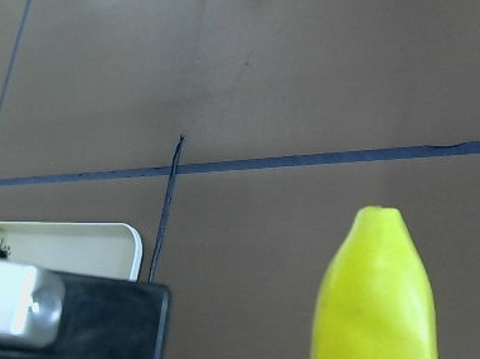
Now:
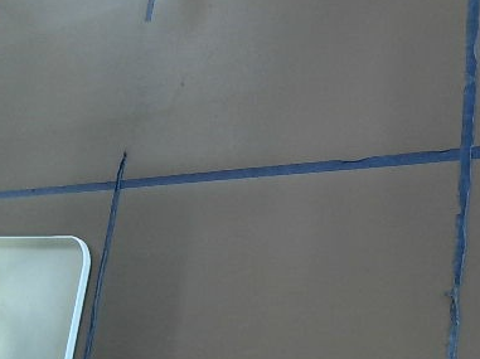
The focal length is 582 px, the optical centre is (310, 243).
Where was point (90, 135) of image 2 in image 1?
[143, 117]
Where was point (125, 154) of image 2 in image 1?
[182, 138]
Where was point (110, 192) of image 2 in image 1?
[165, 177]
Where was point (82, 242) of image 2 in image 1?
[134, 230]
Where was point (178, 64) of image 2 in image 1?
[242, 43]
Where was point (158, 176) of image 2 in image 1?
[218, 162]
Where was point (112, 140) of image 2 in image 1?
[168, 123]
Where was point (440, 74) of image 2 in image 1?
out of view
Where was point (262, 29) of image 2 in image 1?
[339, 4]
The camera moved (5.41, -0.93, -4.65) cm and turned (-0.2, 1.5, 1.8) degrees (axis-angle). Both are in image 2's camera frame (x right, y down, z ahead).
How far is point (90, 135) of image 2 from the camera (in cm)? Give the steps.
Match in image 1: (143, 117)
Lens distortion: small
Corrected for the turn = (143, 117) rotated by (0.2, -1.5, -1.8) degrees = (122, 119)
Parallax in x = 122 - 90 = 32 px
Pixels from centre = 122 - 310 = -188 px
Depth = (focal length * move right - pixels from centre * move ahead) / parallax = (582 * 5.41 - (-188) * (-4.65)) / 32 = (3148.62 - 874.2) / 32 = 2274.42 / 32 = 71.1 cm
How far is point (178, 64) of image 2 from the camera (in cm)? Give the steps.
Match in image 1: (242, 43)
Lens distortion: small
Corrected for the turn = (242, 43) rotated by (0.2, -1.5, -1.8) degrees = (220, 42)
Parallax in x = 220 - 178 = 42 px
Pixels from centre = 220 - 310 = -90 px
Depth = (focal length * move right - pixels from centre * move ahead) / parallax = (582 * 5.41 - (-90) * (-4.65)) / 42 = (3148.62 - 418.5) / 42 = 2730.12 / 42 = 65.0 cm
